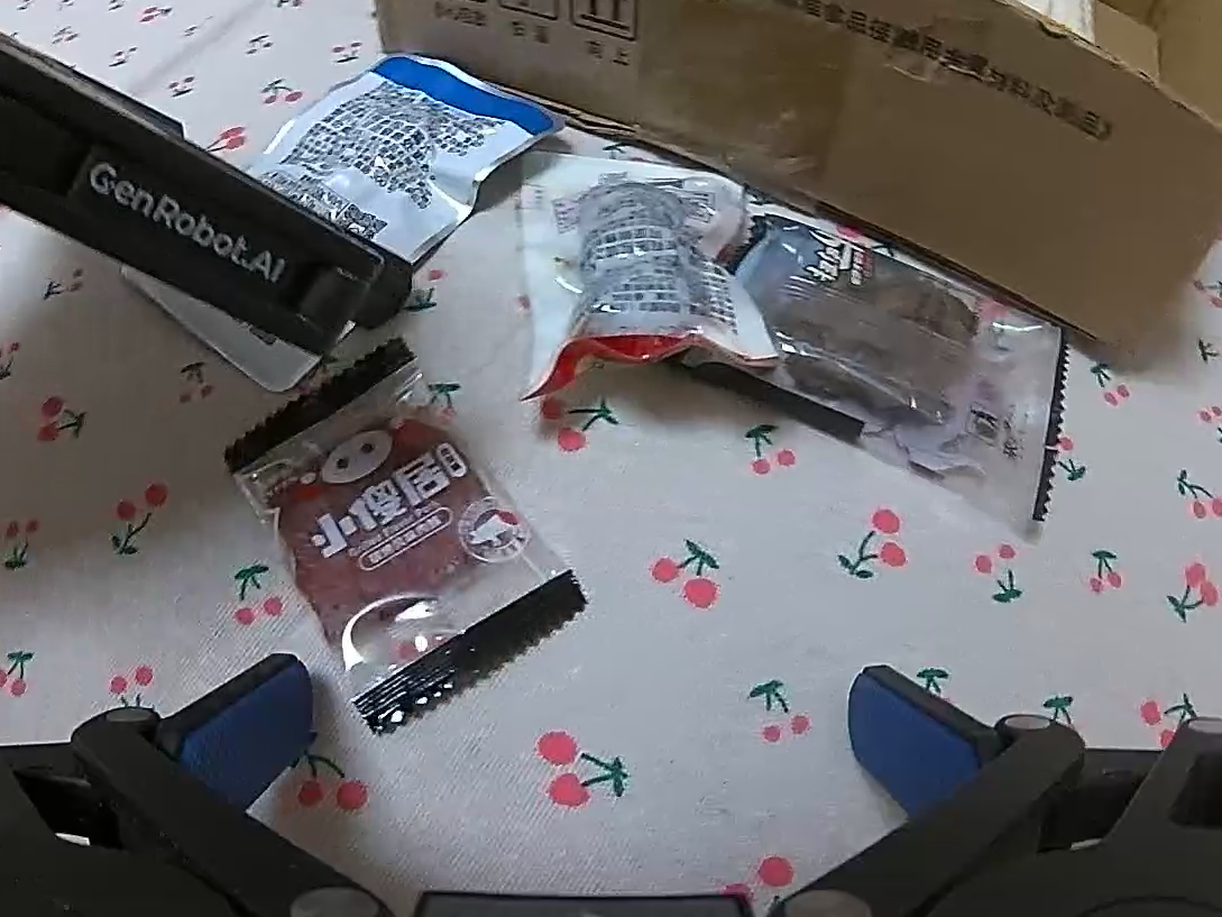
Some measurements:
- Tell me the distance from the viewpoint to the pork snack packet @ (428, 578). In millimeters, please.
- Around 156 millimeters
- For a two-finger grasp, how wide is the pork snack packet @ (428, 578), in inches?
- Around 1.7 inches
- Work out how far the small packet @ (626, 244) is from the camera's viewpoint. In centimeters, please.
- Around 17.6 centimeters
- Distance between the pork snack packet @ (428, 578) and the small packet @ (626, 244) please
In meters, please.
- Around 0.082 meters
